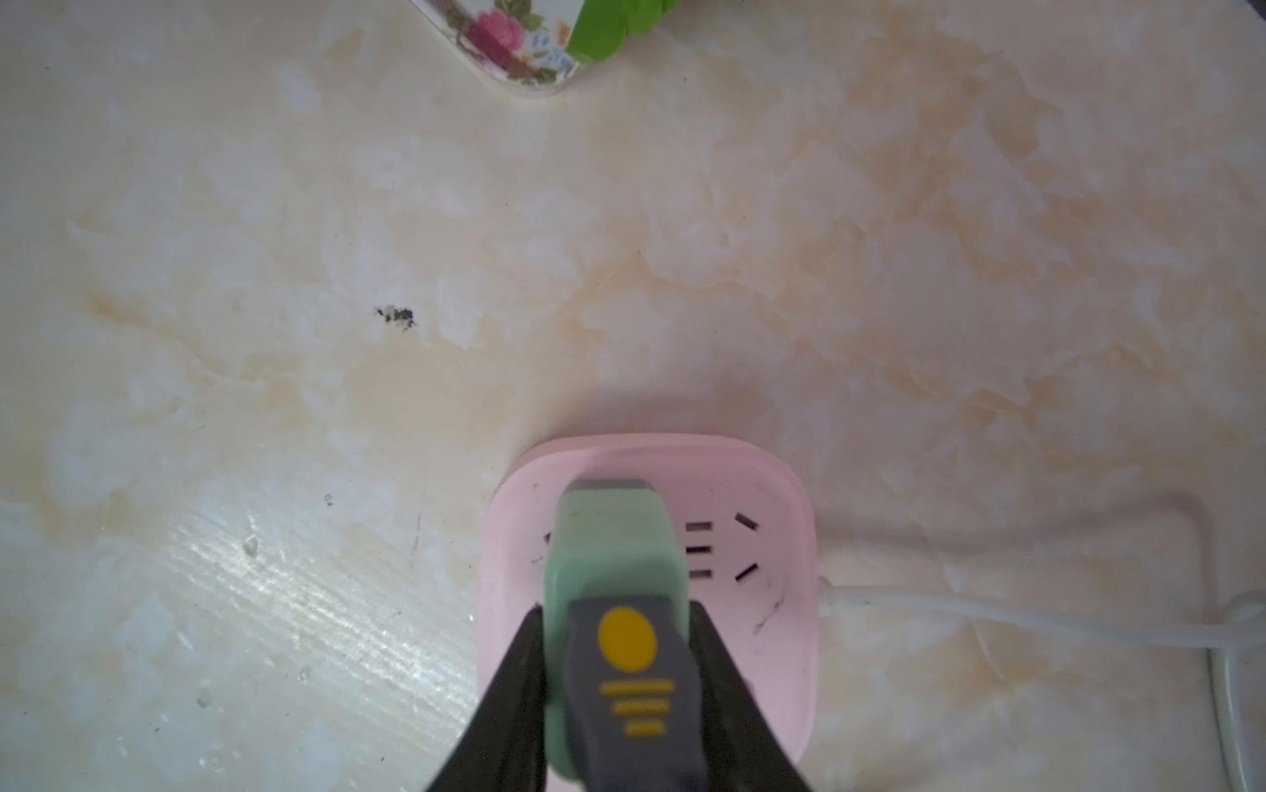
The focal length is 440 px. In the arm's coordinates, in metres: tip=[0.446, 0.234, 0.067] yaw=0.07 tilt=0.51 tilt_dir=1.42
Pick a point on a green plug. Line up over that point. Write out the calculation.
Green plug: at (617, 554)
Going straight down, the gripper lands at: (620, 634)
Gap right in the picture ~ -0.003 m
Gap up in the picture ~ 0.021 m
Picture right, in the arm's axes = (cos(yaw), sin(yaw)) = (cos(0.07), sin(0.07)) = (0.998, 0.070)
Picture up, in the arm's axes = (-sin(yaw), cos(yaw)) = (-0.070, 0.998)
Move = gap right * picture right + gap up * picture up = -0.003 * (0.998, 0.070) + 0.021 * (-0.070, 0.998) = (-0.004, 0.021) m
Goal = tip + move = (0.446, 0.234) + (-0.004, 0.021) = (0.442, 0.255) m
Distance to move = sqrt((-0.004)**2 + 0.021**2) = 0.021 m
Lined up already (within 0.02 m)? 0.021 >= 0.02, so no
